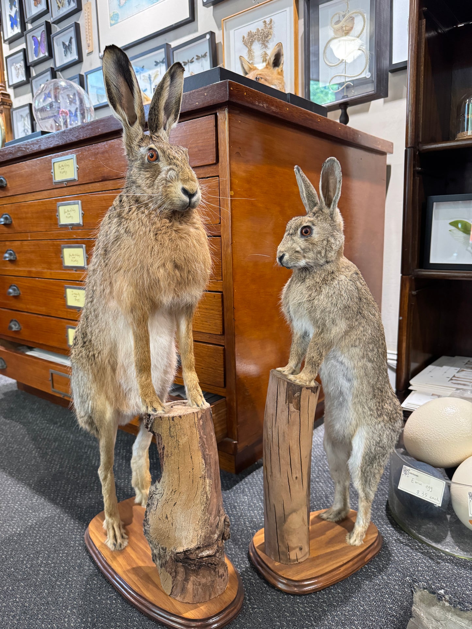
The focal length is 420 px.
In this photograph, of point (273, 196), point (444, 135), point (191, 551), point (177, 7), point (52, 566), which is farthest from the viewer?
point (177, 7)

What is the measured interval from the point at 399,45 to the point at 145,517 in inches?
61.7

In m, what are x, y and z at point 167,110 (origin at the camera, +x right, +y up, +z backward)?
(-0.11, 0.32, -0.66)

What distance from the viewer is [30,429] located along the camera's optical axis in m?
1.48

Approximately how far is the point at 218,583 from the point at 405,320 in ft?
2.82

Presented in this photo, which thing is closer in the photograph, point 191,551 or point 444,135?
point 191,551

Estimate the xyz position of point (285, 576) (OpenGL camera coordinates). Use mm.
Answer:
(92, -485, -771)

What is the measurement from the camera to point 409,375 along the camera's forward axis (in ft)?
4.17

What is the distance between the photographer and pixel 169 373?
783 millimetres

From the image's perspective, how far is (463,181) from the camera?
53.4 inches

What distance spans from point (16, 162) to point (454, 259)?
4.65ft

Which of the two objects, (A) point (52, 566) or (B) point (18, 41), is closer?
(A) point (52, 566)

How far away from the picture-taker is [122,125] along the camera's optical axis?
64 cm

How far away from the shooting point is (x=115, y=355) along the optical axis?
72cm

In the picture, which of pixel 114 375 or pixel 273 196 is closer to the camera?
pixel 114 375

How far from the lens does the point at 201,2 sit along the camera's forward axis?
1.76m

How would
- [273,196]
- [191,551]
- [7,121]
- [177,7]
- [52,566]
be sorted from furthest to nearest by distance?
[7,121]
[177,7]
[273,196]
[52,566]
[191,551]

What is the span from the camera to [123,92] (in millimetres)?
619

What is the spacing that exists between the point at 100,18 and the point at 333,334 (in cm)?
229

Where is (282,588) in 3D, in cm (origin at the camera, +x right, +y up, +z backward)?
(8, -50, -76)

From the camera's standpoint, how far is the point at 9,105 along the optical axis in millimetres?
2488

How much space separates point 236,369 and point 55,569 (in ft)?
1.81

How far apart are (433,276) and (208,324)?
2.18 ft
